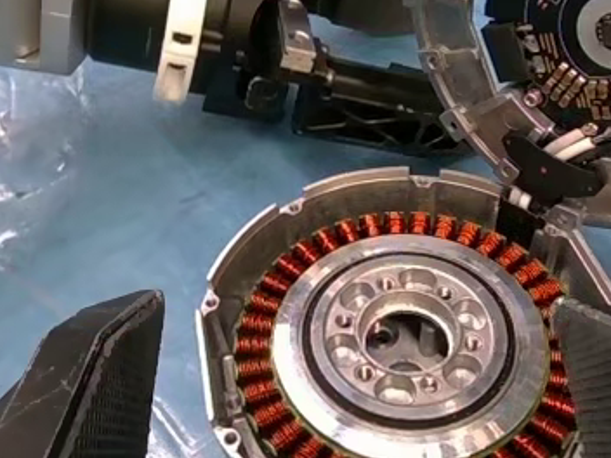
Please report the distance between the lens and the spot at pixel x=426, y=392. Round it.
~14 centimetres
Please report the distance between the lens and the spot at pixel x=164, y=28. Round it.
~20 centimetres
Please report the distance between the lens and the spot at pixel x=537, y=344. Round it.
~14 centimetres
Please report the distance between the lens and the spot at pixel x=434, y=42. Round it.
~15 centimetres
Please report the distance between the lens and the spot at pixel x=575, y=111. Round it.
~14 centimetres
